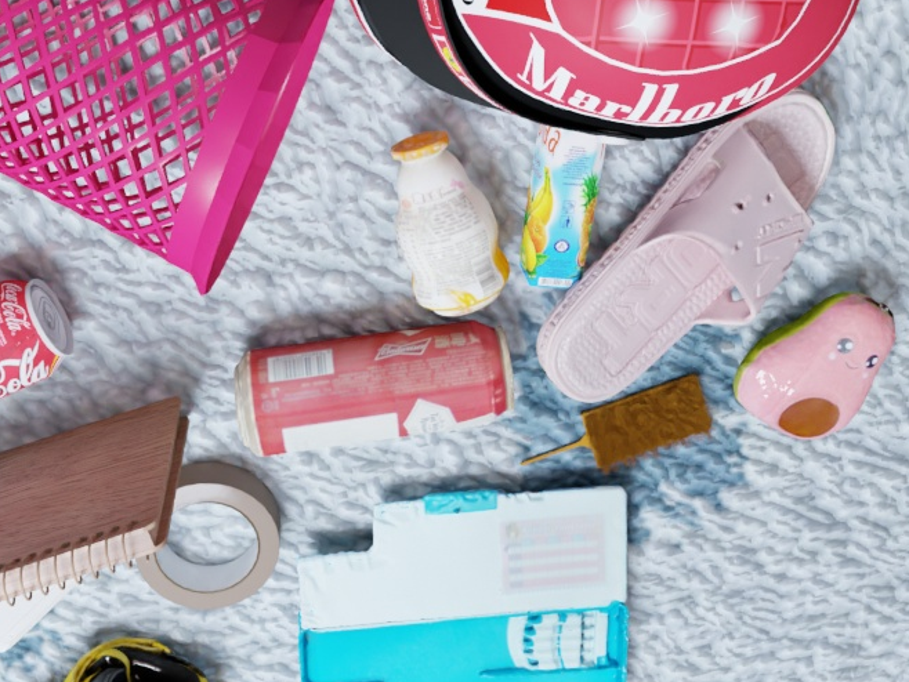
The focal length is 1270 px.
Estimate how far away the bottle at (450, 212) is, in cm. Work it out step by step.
Edge pixels: (415, 134), (473, 312)
True size across the line of sight ~ 11.4 cm
Size in pixels = sqrt((473 - 415)**2 + (312 - 134)**2) = 187 px
Depth = focal length * true size / size in pixels = 1270 * 11.4 / 187 = 77.4 cm
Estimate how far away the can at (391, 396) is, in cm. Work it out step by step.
Edge pixels: (236, 408), (511, 370)
True size across the line of sight ~ 17.4 cm
Size in pixels = sqrt((511 - 236)**2 + (408 - 370)**2) = 278 px
Depth = focal length * true size / size in pixels = 1270 * 17.4 / 278 = 79.5 cm
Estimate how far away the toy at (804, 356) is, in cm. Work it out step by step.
Edge pixels: (857, 293), (777, 430)
True size across the line of sight ~ 10.4 cm
Size in pixels = sqrt((857 - 777)**2 + (430 - 293)**2) = 159 px
Depth = focal length * true size / size in pixels = 1270 * 10.4 / 159 = 83.1 cm
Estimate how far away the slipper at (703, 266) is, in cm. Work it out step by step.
Edge pixels: (826, 110), (575, 401)
True size across the line of sight ~ 23.5 cm
Size in pixels = sqrt((826 - 575)**2 + (401 - 110)**2) = 384 px
Depth = focal length * true size / size in pixels = 1270 * 23.5 / 384 = 77.7 cm
